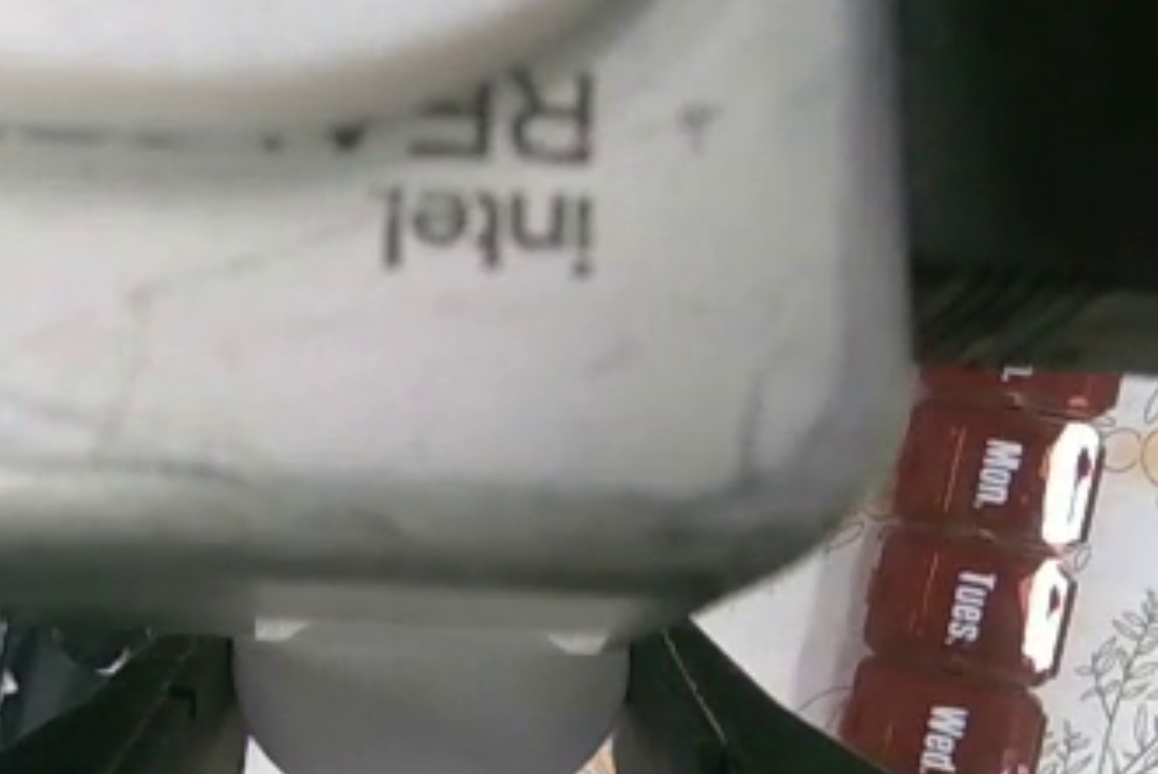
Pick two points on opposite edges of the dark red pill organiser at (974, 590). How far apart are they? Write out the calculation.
Real span ≈ 4.0 cm
Opposite edges: (877, 563), (1072, 605)
Apparent span = sqrt((1072 - 877)^2 + (605 - 563)^2) = 199 px
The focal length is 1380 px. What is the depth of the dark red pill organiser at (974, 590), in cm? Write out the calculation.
Depth = focal length * real span / apparent span = 1380 * 4.0 / 199 = 27.7 cm
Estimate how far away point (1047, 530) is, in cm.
28.4
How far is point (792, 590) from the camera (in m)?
0.321
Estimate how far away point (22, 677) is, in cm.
38.1
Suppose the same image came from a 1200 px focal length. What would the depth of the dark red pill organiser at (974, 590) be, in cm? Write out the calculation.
Depth = focal length * real span / apparent span = 1200 * 4.0 / 199 = 24.1 cm
